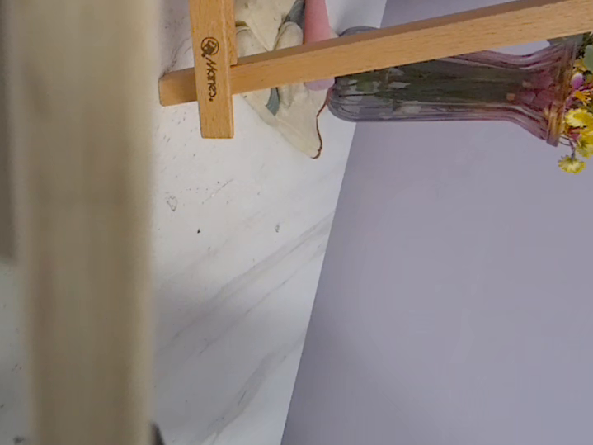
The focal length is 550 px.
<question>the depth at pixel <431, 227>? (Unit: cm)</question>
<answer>83.0 centimetres, roughly.</answer>
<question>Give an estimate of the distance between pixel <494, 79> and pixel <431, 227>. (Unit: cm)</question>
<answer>Roughly 24.5 centimetres.</answer>
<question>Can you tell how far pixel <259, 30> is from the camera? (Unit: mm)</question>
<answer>460 millimetres or so.</answer>
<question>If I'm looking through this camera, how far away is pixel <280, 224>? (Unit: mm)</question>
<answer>Approximately 620 millimetres.</answer>
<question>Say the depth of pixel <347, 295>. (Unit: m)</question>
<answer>I'd estimate 0.848 metres.</answer>
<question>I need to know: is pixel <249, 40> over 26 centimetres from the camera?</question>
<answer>Yes</answer>
